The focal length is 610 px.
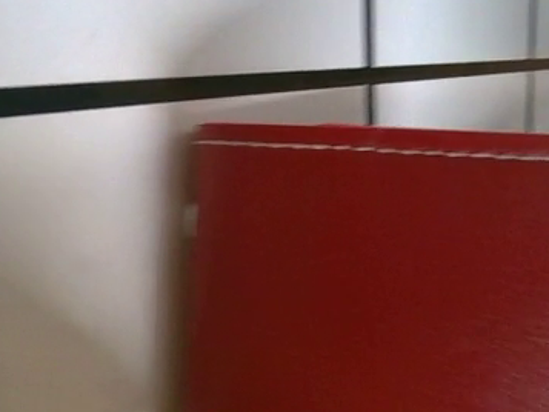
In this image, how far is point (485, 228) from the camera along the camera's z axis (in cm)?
8.6

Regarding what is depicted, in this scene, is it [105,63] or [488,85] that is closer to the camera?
[105,63]

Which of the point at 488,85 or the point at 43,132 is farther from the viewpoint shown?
the point at 488,85

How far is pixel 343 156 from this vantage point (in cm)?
9.1

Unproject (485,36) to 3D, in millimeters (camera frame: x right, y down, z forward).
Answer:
(61, -50, 191)

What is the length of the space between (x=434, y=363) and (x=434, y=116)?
9.5cm

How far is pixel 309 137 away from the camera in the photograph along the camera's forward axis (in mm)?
93

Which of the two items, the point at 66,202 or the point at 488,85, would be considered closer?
the point at 66,202

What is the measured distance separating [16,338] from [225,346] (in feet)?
0.110

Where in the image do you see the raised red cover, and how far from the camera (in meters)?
[423, 348], 0.090 meters

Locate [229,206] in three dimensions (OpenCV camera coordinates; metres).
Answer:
(-0.007, 0.000, 0.097)

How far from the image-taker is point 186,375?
0.108 meters

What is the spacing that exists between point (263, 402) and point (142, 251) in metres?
0.031

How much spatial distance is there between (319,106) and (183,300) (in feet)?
0.170

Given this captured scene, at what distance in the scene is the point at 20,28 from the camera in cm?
7.9

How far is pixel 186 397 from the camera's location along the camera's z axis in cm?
10.6

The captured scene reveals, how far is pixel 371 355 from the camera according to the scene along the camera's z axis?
92mm

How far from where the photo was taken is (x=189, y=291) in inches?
4.18
